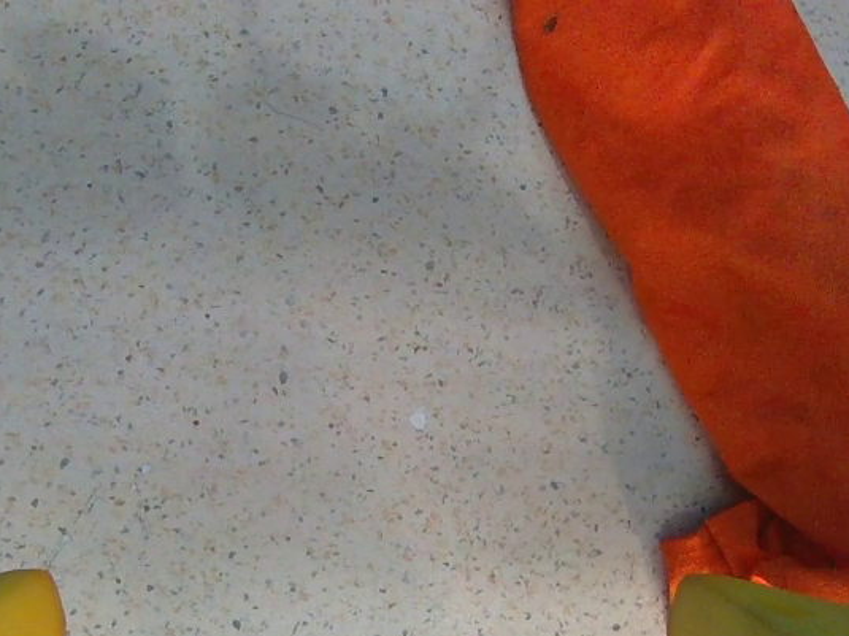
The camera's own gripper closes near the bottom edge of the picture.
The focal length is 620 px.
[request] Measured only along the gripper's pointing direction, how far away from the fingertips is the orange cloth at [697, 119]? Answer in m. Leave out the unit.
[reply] 0.248
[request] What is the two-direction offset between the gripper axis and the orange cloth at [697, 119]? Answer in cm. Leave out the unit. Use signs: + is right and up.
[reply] (15.6, 5.1)
